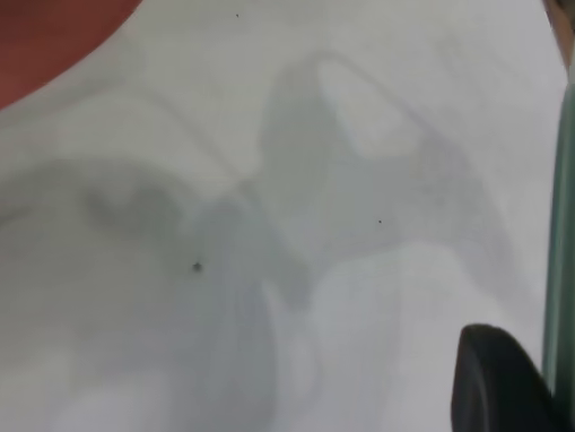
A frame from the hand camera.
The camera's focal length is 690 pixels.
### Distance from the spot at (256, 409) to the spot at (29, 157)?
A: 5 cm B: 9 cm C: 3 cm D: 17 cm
D: 17 cm

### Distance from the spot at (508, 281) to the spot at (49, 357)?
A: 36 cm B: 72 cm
A: 36 cm

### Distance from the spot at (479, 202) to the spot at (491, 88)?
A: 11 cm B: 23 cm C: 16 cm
A: 11 cm

